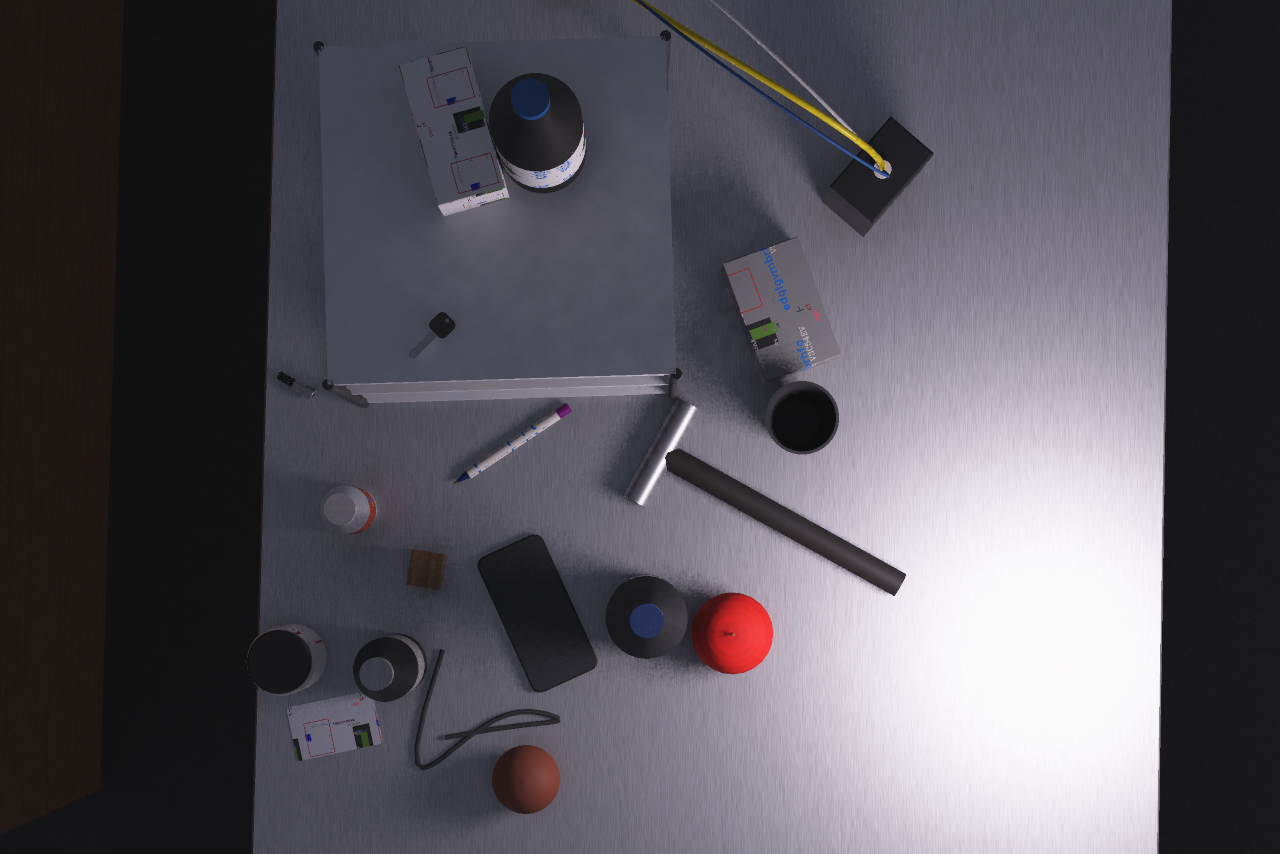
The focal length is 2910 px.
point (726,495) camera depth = 2.86 meters
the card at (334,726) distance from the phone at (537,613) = 0.23 meters
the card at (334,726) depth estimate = 2.87 meters
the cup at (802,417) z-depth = 2.88 meters
